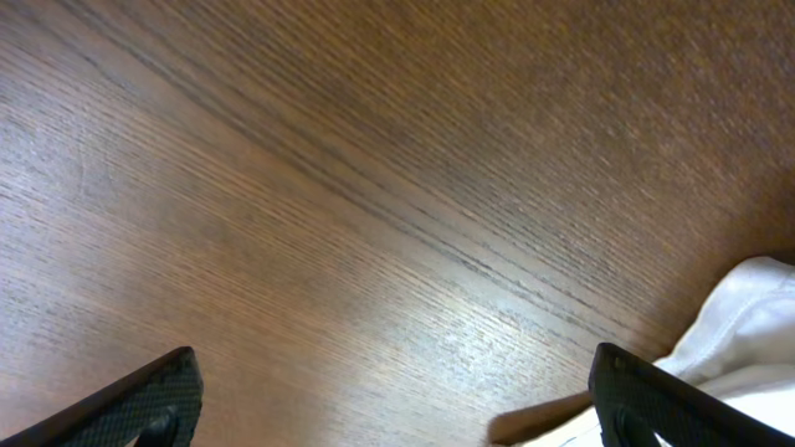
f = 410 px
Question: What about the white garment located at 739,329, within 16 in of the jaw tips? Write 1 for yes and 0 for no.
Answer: 1

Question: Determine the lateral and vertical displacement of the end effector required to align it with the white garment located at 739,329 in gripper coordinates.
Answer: right by 6.4 in, down by 2.2 in

